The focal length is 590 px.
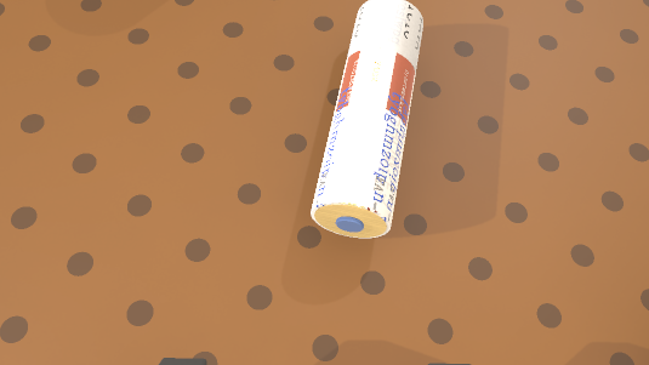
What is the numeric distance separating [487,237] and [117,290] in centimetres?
9.9

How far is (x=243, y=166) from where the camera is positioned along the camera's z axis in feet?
0.556

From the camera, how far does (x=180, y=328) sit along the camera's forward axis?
0.148 meters

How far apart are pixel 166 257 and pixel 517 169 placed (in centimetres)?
10.3

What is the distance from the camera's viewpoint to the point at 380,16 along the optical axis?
6.74 inches

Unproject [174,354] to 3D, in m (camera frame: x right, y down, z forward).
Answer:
(-0.037, 0.042, 0.145)

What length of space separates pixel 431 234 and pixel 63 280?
3.82 inches

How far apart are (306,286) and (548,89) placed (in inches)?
4.01

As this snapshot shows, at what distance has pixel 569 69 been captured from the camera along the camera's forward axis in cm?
19.3

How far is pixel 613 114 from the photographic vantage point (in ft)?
0.609

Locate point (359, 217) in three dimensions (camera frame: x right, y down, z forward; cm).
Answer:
(0.9, 0.9, 14.8)

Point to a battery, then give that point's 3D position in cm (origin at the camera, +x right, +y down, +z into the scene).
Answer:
(370,121), at (1.2, -1.6, 15.4)

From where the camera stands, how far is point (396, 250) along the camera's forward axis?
0.161 m

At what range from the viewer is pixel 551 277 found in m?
0.160

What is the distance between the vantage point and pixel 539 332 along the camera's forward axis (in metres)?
0.152
